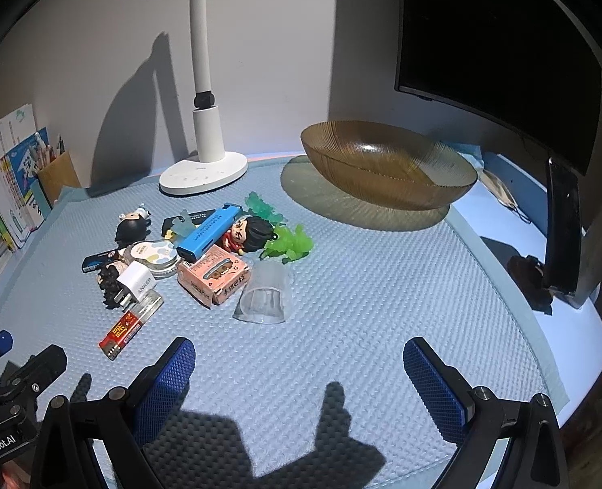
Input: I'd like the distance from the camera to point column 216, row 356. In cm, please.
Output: Around 16.8 cm
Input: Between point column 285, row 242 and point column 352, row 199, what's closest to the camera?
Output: Point column 285, row 242
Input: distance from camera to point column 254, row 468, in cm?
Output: Around 10.6 cm
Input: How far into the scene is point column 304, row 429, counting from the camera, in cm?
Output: Around 12.9 cm
